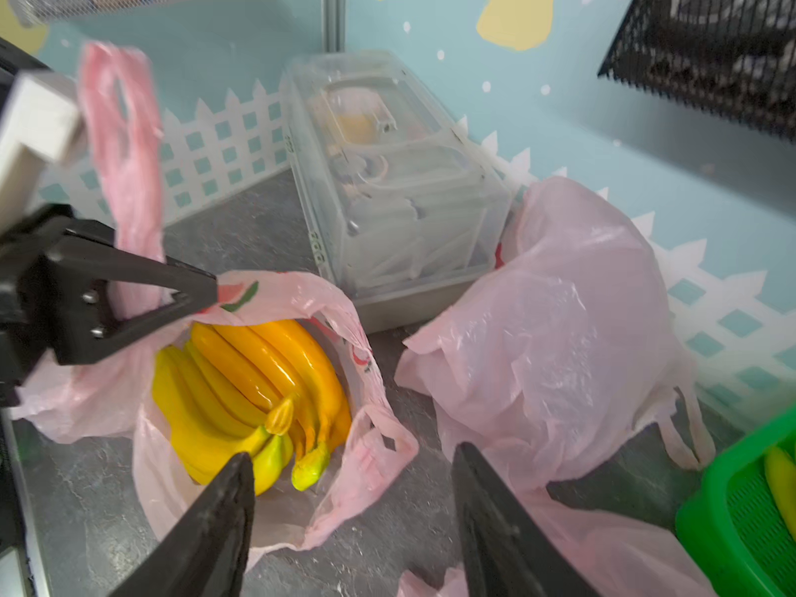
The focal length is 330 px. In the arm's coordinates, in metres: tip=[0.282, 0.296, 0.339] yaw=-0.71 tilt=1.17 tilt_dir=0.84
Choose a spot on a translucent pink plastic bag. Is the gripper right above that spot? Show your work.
Translucent pink plastic bag: at (95, 408)
Where the gripper would land: (335, 566)
Error right in the image ≈ -0.158 m
Error up in the image ≈ 0.061 m
Image right, in the arm's axes = (cos(yaw), sin(yaw)) = (cos(-0.71), sin(-0.71)) = (0.758, -0.652)
Image up, in the arm's axes = (-sin(yaw), cos(yaw)) = (0.652, 0.758)
Move = error right × image right + error up × image up = -0.158 × (0.758, -0.652) + 0.061 × (0.652, 0.758) = (-0.080, 0.149) m
New position = tip + move = (0.282, 0.296) + (-0.080, 0.149) = (0.202, 0.445) m
Distance to move = √((-0.080)² + 0.149²) = 0.169 m
Lined up (within 0.02 m)? 0.169 ≥ 0.02, so no
